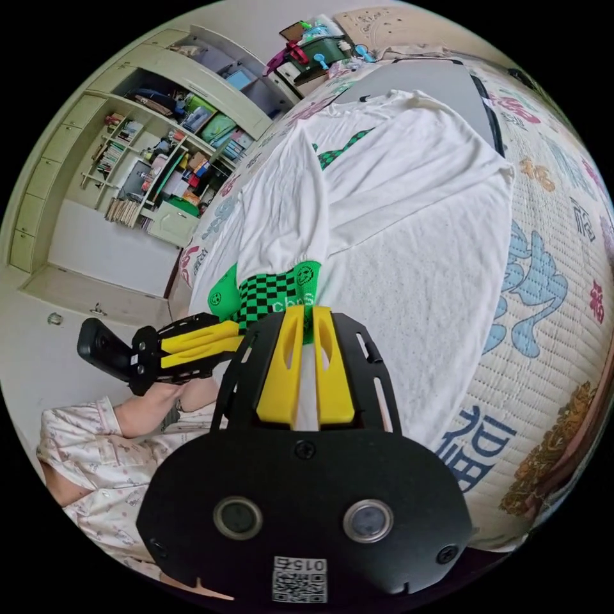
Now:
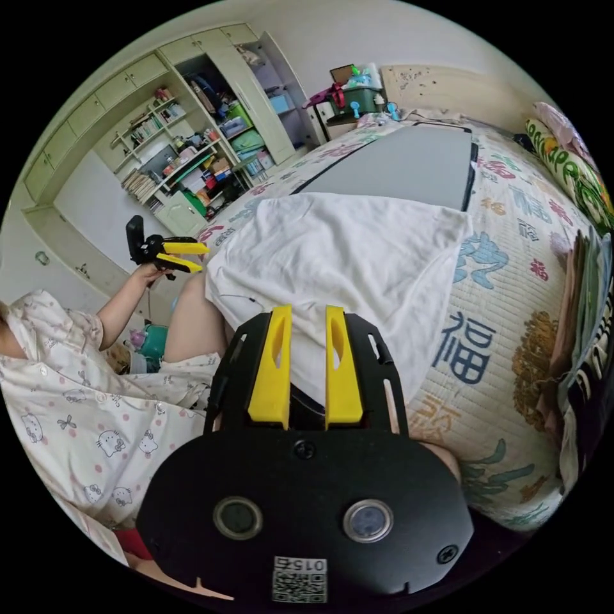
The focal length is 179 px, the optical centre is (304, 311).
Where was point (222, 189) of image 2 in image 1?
[208, 183]
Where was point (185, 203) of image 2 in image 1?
[173, 210]
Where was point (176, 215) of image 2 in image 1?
[169, 225]
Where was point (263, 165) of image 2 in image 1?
[242, 145]
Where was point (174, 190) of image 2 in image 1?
[159, 202]
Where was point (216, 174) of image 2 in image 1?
[195, 170]
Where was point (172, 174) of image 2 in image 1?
[151, 187]
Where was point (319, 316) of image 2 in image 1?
hidden
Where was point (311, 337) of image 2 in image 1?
hidden
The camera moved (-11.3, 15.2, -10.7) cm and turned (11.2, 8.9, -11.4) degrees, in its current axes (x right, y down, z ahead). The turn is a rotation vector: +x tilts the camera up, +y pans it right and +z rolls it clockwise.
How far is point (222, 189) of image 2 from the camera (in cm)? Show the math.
In image 1: (208, 183)
Lens distortion: too large to triangulate
Depth by eye ≈ 241.5 cm
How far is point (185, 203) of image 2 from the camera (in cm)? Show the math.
In image 1: (173, 210)
Lens distortion: too large to triangulate
Depth by eye ≈ 191.7 cm
